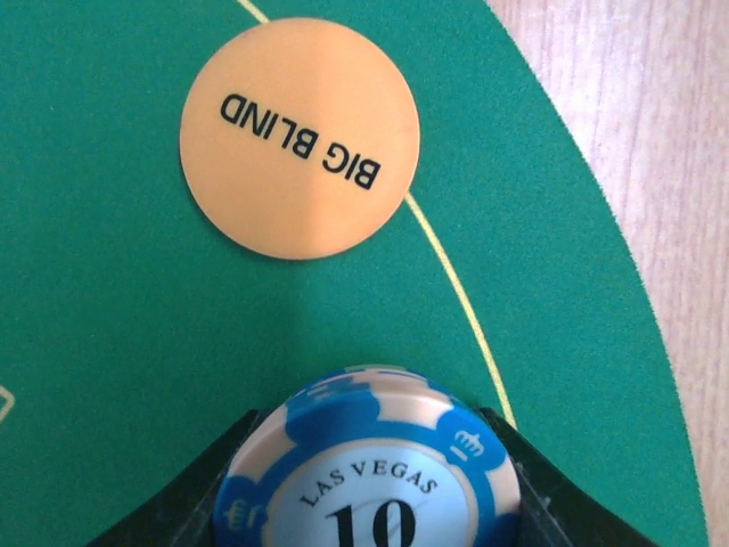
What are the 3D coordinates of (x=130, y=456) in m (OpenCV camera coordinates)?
(-0.051, 0.040, 0.097)

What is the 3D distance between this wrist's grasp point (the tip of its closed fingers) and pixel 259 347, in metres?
0.030

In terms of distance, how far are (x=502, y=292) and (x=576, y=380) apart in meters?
0.025

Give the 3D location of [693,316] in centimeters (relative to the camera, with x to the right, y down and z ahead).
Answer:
(7.3, 0.9, 9.6)

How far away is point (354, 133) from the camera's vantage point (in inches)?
3.54

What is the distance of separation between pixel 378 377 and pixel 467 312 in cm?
3.6

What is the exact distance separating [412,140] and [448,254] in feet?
0.081

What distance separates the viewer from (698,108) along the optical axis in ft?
0.309

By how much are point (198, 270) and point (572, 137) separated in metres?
0.084

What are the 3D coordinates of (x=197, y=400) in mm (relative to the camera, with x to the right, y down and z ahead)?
(-36, 27, 97)

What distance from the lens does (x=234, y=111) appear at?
0.090 meters

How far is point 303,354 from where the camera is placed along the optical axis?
9.6cm

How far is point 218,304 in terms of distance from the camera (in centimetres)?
9.5

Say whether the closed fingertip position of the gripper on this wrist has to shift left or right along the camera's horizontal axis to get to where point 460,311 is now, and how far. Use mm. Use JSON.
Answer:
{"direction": "right", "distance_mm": 20}

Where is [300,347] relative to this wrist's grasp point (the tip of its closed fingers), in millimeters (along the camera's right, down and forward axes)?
(-14, -19, 1)

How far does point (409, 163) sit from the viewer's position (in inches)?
3.55

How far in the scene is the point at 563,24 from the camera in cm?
9.4

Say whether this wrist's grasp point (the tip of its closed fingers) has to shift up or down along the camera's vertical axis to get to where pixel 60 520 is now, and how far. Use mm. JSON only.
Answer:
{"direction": "down", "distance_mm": 20}

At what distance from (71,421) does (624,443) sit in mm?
121

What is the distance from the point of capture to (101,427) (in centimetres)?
9.7

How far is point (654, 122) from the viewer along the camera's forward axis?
0.310ft

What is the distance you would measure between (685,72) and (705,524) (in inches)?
3.85
